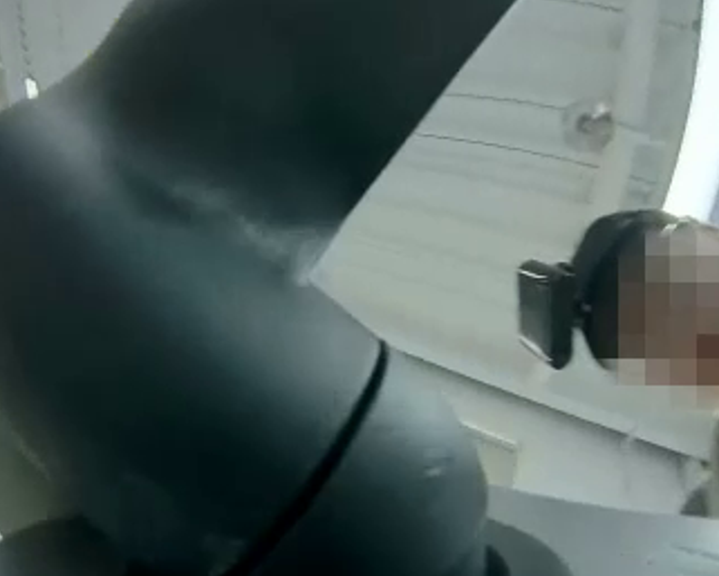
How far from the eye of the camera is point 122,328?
0.061 m

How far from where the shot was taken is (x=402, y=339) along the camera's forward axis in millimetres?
2066

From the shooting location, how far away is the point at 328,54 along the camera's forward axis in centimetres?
7.7

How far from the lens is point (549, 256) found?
55.54 inches
